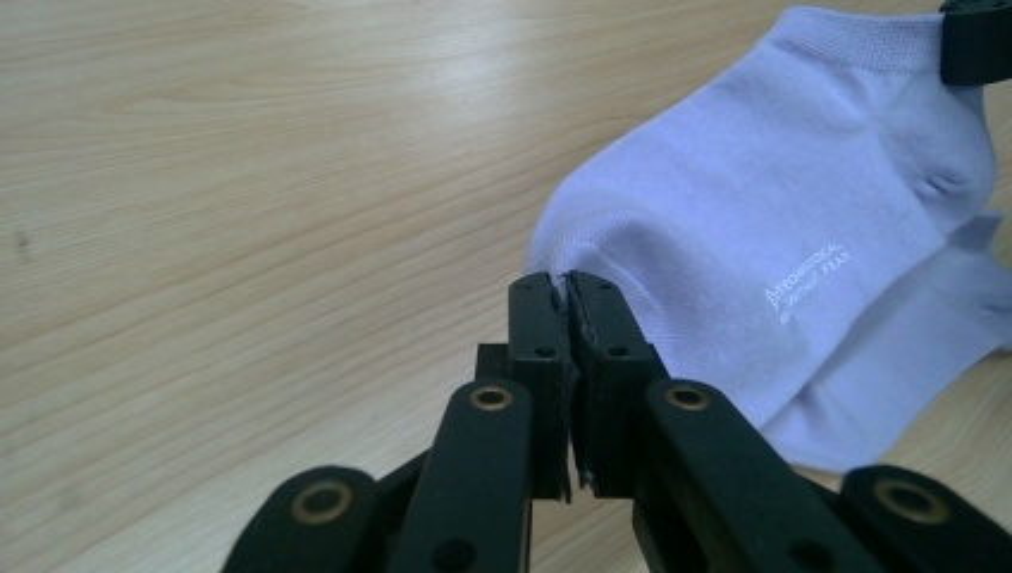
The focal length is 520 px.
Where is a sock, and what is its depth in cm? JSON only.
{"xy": [767, 204], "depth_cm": 13.3}
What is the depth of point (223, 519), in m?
0.152
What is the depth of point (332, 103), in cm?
25.2
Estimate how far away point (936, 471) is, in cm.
19.4
